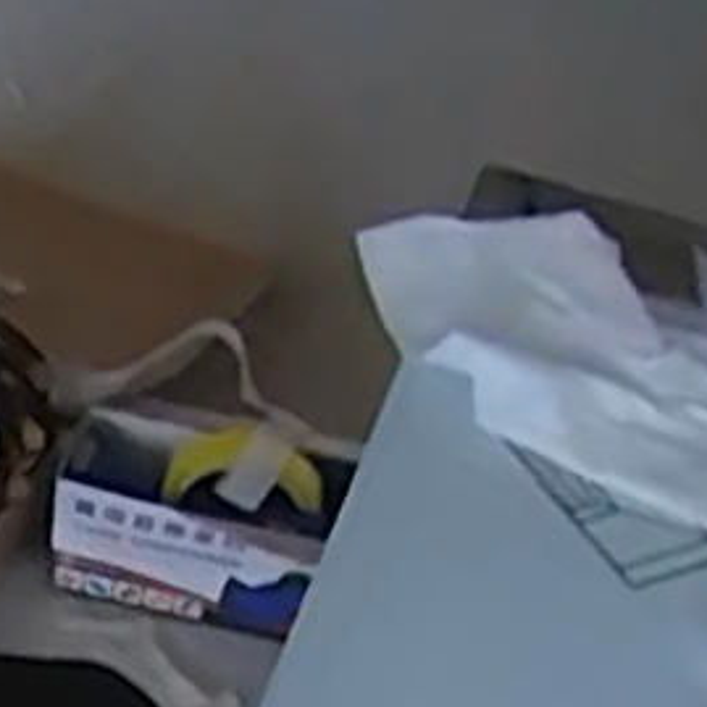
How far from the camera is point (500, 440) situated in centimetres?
58.6

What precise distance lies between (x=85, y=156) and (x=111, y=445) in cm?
80.6

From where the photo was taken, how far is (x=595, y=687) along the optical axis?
51.8 cm

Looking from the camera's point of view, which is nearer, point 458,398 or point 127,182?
point 458,398

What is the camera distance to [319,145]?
1492 millimetres

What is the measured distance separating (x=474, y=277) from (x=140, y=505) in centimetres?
44.7

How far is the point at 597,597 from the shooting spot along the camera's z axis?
1.786 feet

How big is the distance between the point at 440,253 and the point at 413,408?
7.8 cm

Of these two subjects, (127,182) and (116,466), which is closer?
(116,466)

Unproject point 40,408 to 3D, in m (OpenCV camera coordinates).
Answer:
(-0.197, 0.034, 1.061)

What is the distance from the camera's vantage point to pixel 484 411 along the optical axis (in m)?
0.59

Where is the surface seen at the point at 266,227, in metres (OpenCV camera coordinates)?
(-0.078, -0.113, 1.541)

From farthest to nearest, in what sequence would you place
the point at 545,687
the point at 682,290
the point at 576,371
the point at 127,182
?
the point at 127,182
the point at 682,290
the point at 576,371
the point at 545,687

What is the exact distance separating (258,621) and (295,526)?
0.07 m

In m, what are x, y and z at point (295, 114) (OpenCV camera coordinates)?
(-0.052, -0.210, 1.524)

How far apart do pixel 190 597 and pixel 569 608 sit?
0.57m

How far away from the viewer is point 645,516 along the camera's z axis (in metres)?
0.57

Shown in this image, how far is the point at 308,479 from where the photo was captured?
3.454ft

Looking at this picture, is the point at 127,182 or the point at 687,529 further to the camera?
the point at 127,182

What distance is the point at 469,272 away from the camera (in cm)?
64.8

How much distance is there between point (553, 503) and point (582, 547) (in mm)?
21

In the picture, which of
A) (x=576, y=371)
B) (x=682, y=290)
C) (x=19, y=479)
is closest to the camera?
(x=576, y=371)

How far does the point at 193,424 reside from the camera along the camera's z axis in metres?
1.09
